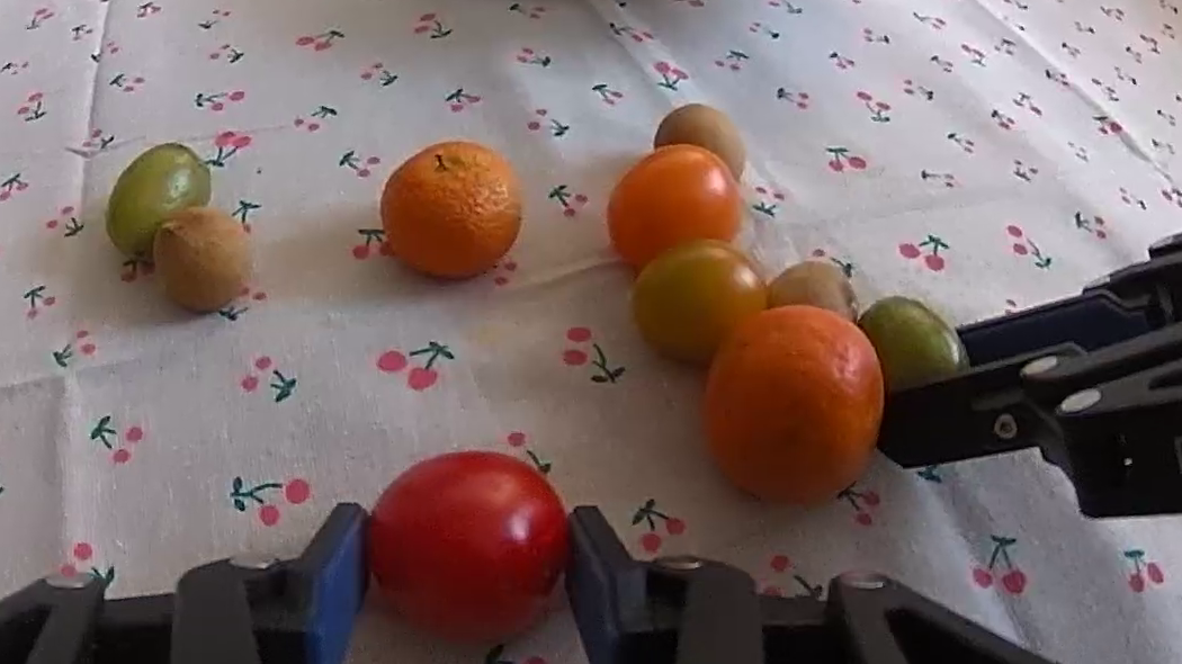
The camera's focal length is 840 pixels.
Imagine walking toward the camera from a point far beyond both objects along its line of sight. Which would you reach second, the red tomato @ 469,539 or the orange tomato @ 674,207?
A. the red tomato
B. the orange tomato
A

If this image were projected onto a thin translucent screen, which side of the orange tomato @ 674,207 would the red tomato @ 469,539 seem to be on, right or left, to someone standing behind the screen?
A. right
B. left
A

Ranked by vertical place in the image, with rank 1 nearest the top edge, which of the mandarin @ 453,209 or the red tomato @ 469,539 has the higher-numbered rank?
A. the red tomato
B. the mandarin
A

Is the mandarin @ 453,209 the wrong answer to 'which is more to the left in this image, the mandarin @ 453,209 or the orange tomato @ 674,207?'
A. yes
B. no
B

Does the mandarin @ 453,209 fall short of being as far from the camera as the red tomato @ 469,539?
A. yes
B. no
B

